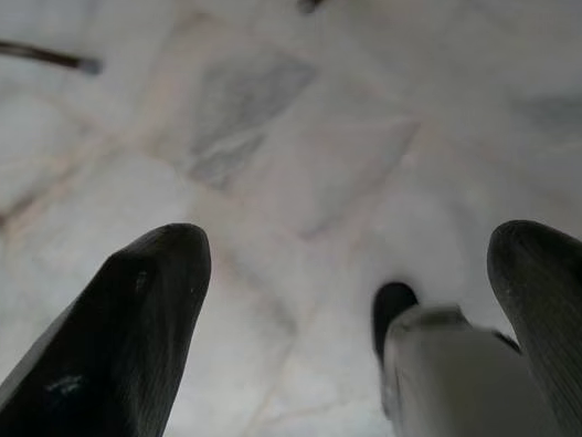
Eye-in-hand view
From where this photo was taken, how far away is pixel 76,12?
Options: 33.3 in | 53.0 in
33.3 in
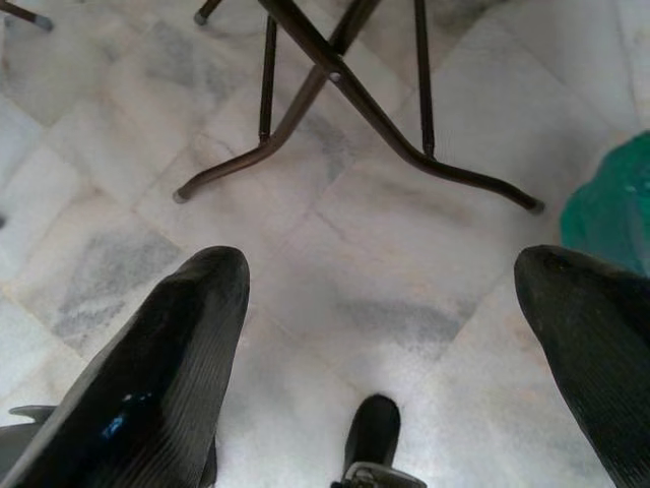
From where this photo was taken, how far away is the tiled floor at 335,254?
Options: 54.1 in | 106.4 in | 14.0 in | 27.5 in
27.5 in
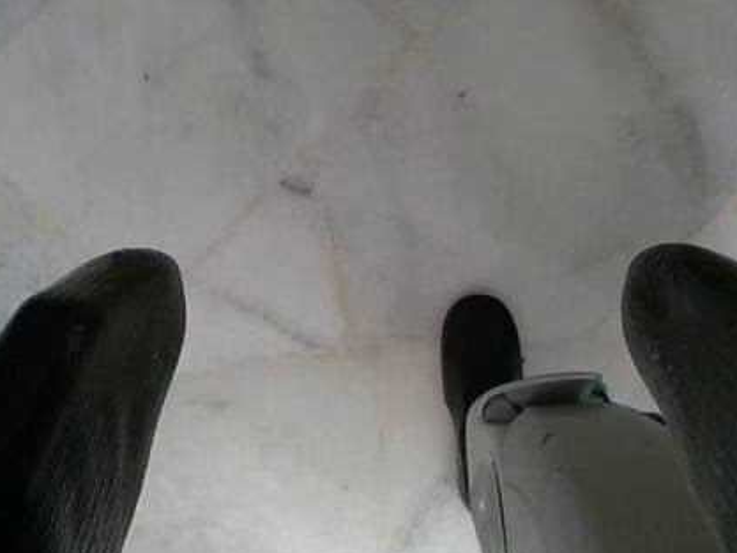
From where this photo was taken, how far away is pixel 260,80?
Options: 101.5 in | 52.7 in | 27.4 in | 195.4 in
27.4 in
